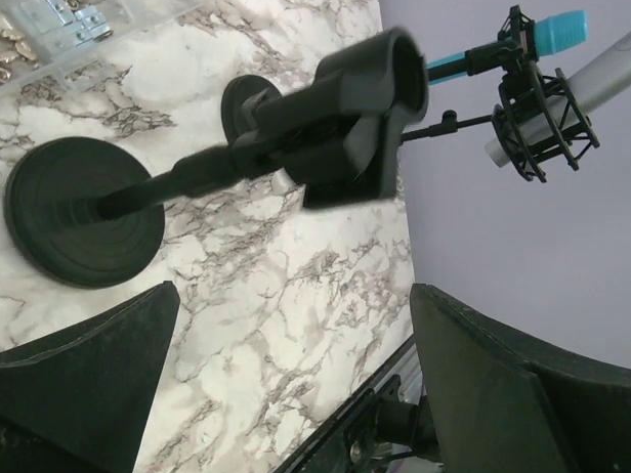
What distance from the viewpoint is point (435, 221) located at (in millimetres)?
837

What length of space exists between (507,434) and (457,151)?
78.6 centimetres

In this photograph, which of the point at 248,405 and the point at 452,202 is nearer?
the point at 248,405

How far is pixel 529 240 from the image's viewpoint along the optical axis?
747 millimetres

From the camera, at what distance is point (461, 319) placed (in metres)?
0.105

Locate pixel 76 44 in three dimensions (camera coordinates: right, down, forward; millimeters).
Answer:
(-174, -140, 291)

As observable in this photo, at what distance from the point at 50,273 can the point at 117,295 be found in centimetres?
5.6

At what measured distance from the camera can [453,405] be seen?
0.347 feet

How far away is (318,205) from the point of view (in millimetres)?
176

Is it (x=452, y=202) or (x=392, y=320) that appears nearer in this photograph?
(x=392, y=320)

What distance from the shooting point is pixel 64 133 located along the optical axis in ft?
0.932

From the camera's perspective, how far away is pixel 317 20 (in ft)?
1.955

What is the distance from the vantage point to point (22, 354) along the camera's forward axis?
0.269 feet

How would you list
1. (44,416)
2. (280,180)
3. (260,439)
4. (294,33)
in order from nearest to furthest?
1. (44,416)
2. (260,439)
3. (280,180)
4. (294,33)

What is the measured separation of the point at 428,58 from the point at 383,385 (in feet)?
2.071

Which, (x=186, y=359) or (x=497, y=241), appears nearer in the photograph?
(x=186, y=359)

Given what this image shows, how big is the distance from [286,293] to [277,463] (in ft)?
0.626

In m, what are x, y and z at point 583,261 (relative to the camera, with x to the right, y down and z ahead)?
(0.474, 0.044, 0.704)

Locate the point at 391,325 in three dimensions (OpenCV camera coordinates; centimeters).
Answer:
(13.9, 16.1, 72.8)

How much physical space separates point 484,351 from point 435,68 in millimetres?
317

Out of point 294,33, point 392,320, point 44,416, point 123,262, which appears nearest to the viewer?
point 44,416

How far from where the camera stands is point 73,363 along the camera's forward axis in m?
0.082

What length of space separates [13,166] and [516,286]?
79.0 centimetres
